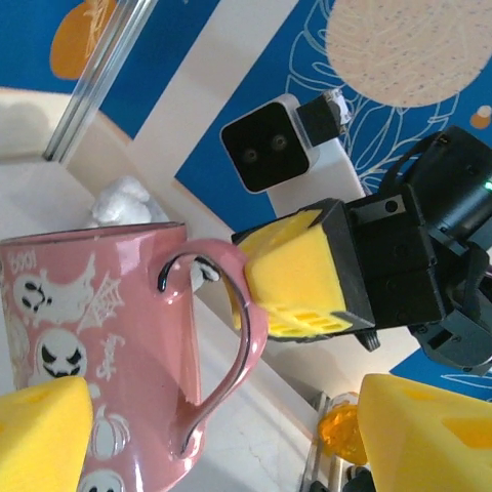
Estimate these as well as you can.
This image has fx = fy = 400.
Does the pink mug come before or after the image centre in a right-to-left scan?
=> after
Compared with the spot now at the image centre, does the pink mug slip out of the picture earlier or later when the camera turns right?
=> earlier
